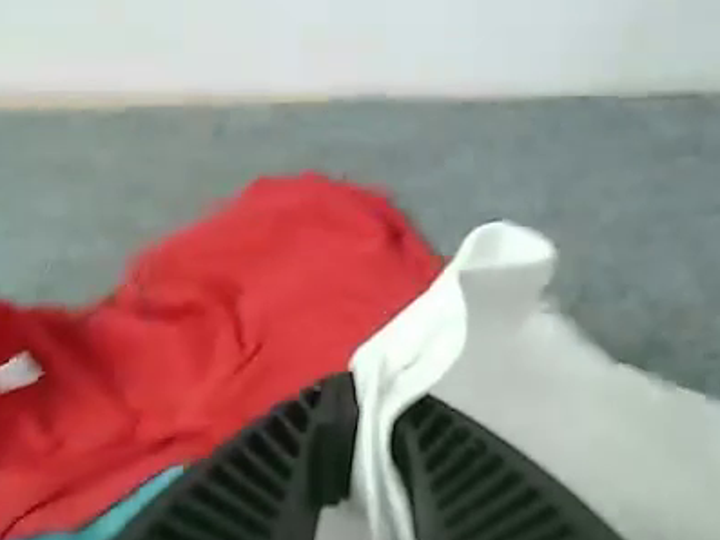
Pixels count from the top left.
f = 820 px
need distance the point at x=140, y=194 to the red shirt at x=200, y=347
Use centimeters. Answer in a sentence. The distance separating the point at x=140, y=194 and the red shirt at x=200, y=347 is roughly 14.2 cm.
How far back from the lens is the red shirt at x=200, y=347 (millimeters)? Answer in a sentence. The estimated depth of the red shirt at x=200, y=347 from the camera is 380 mm.
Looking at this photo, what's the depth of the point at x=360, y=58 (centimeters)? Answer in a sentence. The distance between the lens and the point at x=360, y=58 is 50.8 cm.
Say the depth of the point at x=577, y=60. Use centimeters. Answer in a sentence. In camera coordinates, the point at x=577, y=60 has a depth of 48.8 cm.
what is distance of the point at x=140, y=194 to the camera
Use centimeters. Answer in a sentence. The estimated depth of the point at x=140, y=194 from the camera is 48.5 cm.
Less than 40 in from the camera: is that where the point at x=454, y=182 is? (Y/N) Y
